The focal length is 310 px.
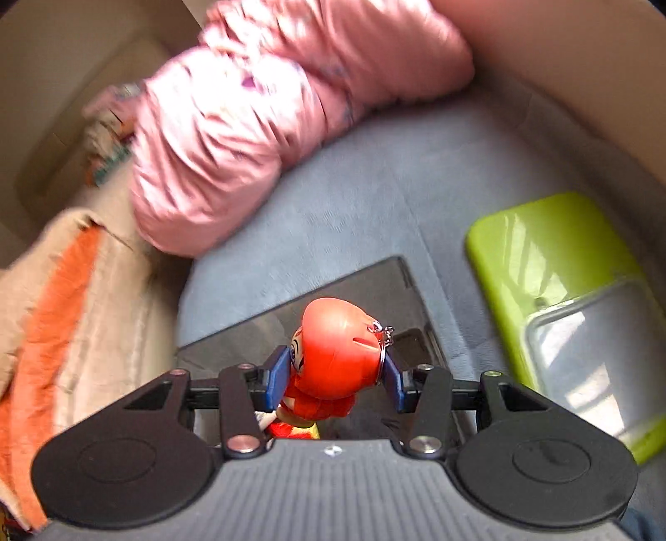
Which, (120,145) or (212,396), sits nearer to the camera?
(212,396)

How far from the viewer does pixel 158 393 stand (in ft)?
0.248

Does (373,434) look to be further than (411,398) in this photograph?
Yes

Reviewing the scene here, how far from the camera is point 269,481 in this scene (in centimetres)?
4.7

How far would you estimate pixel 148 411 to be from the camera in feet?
0.201

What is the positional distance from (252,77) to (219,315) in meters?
0.474

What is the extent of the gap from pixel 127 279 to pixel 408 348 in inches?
33.23

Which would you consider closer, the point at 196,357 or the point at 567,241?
the point at 567,241

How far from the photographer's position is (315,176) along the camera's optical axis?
2.150 ft

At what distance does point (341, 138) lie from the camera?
0.690 meters

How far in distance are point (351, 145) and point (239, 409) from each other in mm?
686

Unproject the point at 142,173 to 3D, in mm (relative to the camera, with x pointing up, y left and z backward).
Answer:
(247, 441, -572)

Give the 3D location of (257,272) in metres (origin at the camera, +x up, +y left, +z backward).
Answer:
(0.018, 0.147, -0.560)

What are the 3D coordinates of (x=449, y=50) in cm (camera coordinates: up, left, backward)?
(47.8, -23.1, -47.4)

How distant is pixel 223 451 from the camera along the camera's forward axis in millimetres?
55

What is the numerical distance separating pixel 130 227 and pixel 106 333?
1.256 feet

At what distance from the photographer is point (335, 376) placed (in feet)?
0.390

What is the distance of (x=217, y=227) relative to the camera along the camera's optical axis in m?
0.621

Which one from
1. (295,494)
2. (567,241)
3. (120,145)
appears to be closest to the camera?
(295,494)

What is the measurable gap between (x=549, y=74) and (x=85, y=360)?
114.6 centimetres

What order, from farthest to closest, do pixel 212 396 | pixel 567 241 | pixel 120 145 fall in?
pixel 120 145 → pixel 567 241 → pixel 212 396

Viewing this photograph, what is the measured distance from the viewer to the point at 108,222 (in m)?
0.758

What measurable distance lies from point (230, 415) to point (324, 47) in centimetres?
67.7
